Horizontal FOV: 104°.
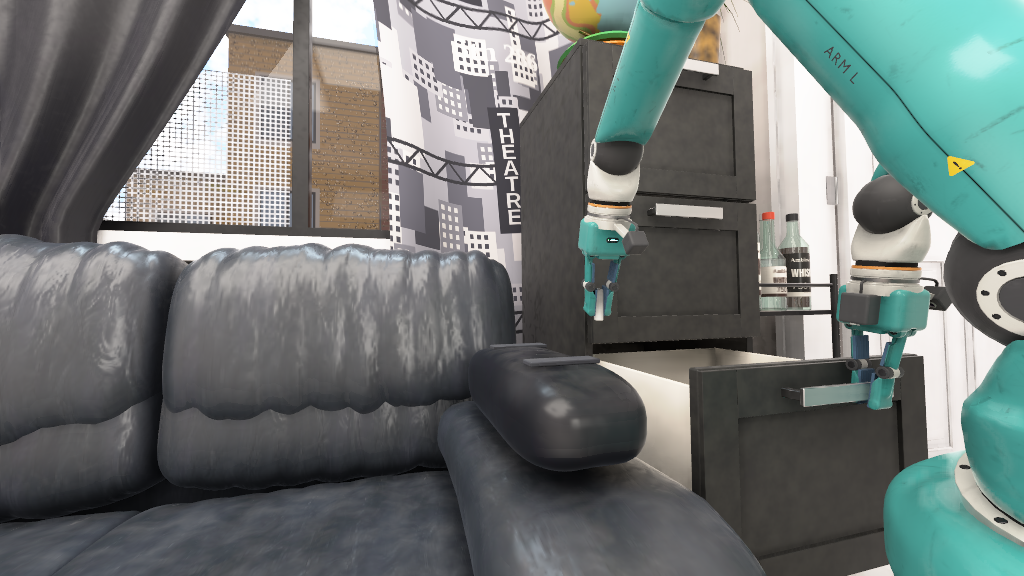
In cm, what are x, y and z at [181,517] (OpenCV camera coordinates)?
(-48.8, 33.9, 60.0)

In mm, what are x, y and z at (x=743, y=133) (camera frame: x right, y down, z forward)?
(480, -320, 841)

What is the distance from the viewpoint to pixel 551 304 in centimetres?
91.1

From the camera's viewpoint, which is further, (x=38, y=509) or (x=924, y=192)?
(x=38, y=509)

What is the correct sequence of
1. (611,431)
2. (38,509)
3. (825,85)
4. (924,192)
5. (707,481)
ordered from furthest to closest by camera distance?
1. (38,509)
2. (707,481)
3. (611,431)
4. (825,85)
5. (924,192)

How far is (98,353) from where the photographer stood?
645 millimetres

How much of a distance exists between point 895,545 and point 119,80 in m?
1.567

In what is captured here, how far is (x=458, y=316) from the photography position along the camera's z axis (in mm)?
808

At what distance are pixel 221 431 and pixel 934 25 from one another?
0.945m

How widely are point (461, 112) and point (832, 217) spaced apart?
3.970 ft

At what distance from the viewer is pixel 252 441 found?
2.273 ft

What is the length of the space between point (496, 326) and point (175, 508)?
59.8cm

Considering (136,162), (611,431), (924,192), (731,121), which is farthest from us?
(136,162)

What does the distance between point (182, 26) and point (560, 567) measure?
139.3cm

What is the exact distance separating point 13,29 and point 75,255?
0.737 metres

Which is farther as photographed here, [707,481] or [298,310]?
[298,310]

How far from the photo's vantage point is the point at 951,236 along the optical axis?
52.70 inches

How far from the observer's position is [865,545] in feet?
1.748

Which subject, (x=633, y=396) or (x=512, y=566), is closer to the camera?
(x=512, y=566)

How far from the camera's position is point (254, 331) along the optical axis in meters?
0.706

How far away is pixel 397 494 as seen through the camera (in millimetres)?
663

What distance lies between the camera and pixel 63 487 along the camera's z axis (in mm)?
620

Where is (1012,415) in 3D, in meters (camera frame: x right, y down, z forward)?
(0.291, 0.074, 0.236)
